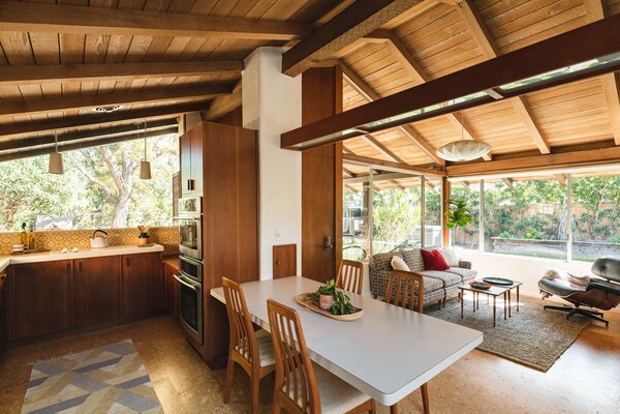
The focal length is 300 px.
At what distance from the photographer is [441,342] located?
65.2 inches

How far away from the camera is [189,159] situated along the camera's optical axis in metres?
3.10

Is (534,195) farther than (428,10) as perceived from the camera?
Yes

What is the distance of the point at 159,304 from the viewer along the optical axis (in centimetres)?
410

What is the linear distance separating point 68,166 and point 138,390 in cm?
386

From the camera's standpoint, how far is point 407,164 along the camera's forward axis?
5.96 m

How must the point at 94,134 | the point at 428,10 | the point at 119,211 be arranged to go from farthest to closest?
the point at 119,211
the point at 94,134
the point at 428,10

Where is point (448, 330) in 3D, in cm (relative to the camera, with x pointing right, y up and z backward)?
(84, -74, -182)

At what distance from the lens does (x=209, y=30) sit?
232cm

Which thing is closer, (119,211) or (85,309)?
(85,309)

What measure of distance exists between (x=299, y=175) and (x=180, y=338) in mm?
2284

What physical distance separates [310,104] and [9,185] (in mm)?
4295

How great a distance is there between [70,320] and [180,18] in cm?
347

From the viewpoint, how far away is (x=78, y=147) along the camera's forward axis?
167 inches

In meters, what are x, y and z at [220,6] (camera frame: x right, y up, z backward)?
(-0.66, 1.48, -2.24)

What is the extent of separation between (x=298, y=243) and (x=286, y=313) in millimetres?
1912

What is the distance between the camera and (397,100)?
83.3 inches

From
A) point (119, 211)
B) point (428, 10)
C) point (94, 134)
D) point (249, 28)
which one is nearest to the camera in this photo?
point (249, 28)

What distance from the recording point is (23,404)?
7.48 feet

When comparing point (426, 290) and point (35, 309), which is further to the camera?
point (426, 290)

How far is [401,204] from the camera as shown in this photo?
5.73 metres

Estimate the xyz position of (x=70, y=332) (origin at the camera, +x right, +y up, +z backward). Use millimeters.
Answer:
(-2775, -1456, -3504)

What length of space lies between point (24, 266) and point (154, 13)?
2.99 metres
